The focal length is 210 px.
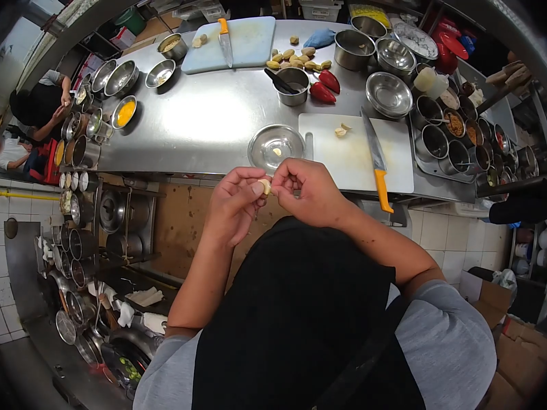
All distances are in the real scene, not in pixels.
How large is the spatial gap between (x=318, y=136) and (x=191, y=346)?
2.130 ft

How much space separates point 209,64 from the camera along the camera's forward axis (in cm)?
69.6

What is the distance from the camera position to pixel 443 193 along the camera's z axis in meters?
0.601

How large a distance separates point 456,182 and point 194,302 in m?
0.940

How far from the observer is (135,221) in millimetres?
1422

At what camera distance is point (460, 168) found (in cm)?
54.9

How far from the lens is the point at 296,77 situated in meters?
0.582

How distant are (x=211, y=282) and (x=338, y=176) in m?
0.496

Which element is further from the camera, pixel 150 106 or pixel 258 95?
pixel 150 106

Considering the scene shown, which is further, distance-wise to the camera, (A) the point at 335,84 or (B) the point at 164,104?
(B) the point at 164,104

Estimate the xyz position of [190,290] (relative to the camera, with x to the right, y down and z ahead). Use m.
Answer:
(-0.152, 0.158, 0.344)

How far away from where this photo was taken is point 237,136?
69.5cm

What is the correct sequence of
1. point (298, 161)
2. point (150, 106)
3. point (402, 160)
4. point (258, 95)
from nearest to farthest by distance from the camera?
point (298, 161) → point (402, 160) → point (258, 95) → point (150, 106)

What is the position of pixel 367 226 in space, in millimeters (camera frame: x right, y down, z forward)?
(156, 36, 325)

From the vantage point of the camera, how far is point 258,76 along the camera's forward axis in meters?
0.696

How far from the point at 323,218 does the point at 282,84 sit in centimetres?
52.7

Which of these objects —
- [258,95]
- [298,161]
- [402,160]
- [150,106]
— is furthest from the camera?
[150,106]

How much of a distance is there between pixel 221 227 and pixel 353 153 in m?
0.509

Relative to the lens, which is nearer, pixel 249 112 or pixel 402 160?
pixel 402 160

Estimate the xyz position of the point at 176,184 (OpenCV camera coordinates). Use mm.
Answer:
(-835, -179, 1671)

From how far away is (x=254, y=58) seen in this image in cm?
67.2

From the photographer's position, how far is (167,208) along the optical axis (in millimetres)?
1617

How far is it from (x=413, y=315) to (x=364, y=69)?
2.778 ft
